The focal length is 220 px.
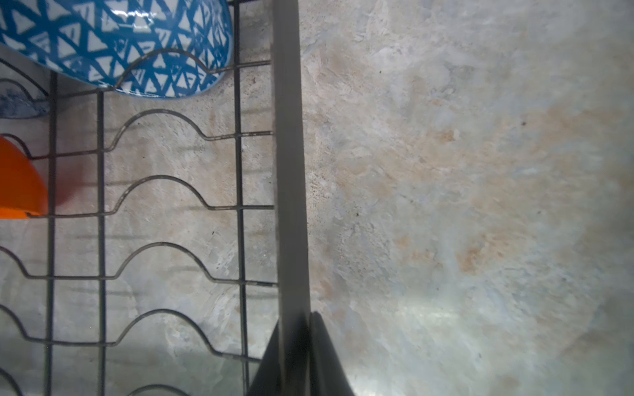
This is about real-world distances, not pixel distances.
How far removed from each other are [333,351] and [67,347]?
0.20 m

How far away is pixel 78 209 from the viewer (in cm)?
16.0

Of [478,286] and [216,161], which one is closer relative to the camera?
[478,286]

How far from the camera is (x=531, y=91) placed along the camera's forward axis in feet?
0.38

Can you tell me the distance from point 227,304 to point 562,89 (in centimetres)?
21.4

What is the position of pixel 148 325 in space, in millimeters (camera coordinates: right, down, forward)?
(-101, 79, 148)

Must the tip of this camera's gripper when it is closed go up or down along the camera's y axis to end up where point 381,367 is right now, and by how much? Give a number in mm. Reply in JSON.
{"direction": "down", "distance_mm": 37}

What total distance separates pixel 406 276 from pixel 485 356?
0.170 feet

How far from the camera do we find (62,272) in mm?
161

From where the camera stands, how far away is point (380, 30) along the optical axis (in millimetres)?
131

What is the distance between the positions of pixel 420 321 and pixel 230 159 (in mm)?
142

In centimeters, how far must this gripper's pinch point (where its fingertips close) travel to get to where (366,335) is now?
5.3

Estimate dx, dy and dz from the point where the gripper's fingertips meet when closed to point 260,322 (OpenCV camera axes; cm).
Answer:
(-2.3, 2.0, 4.1)

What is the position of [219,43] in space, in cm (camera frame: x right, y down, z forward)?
(-4.6, -8.4, 12.8)

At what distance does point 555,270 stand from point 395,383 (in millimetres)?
96

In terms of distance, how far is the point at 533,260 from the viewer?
4.39 inches

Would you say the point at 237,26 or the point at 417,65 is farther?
the point at 237,26

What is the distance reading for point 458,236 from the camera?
0.12 metres

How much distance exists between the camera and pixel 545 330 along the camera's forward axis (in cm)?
10.9

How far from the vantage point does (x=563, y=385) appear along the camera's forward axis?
0.350 ft

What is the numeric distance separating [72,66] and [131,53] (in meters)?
0.03

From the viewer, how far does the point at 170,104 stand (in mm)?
151

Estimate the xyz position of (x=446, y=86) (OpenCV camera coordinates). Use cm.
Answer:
(8.2, -5.8, 12.3)

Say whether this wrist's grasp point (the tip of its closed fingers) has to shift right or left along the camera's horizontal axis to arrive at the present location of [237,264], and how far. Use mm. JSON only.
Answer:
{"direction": "left", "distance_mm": 38}
